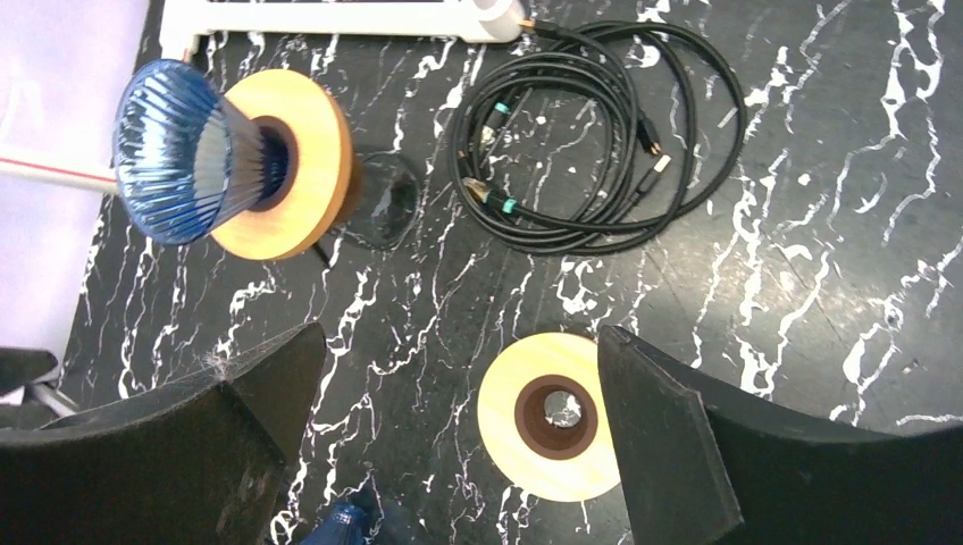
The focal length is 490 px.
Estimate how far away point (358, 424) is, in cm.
44.4
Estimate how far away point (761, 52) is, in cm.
33.5
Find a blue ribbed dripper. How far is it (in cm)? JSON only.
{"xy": [199, 164], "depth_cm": 28.7}
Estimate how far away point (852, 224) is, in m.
0.31
